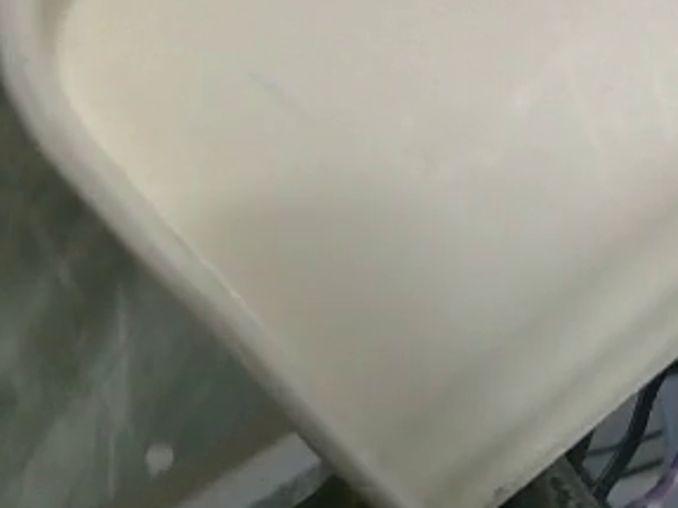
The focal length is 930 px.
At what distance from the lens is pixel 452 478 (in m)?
0.117

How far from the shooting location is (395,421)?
0.384 feet

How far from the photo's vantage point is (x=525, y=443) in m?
0.117

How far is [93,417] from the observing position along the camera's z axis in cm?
27.0

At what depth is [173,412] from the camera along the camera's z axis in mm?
287

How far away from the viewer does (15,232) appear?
10.78 inches

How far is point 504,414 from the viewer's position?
11.7 centimetres

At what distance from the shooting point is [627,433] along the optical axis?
0.455 metres
